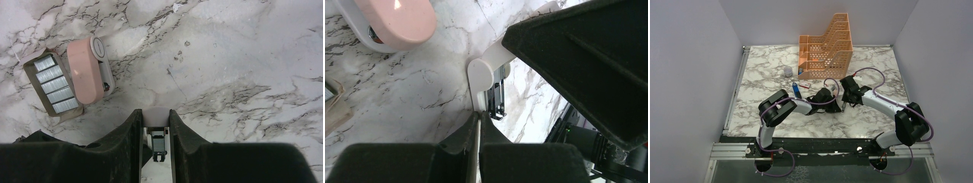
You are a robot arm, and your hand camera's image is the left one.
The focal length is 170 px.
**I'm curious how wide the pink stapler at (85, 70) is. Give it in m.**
approximately 0.040m

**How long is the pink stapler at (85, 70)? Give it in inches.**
approximately 2.4in

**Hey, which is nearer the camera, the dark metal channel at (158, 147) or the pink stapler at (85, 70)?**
the pink stapler

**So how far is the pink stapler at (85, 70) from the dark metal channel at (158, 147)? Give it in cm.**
approximately 11.1cm

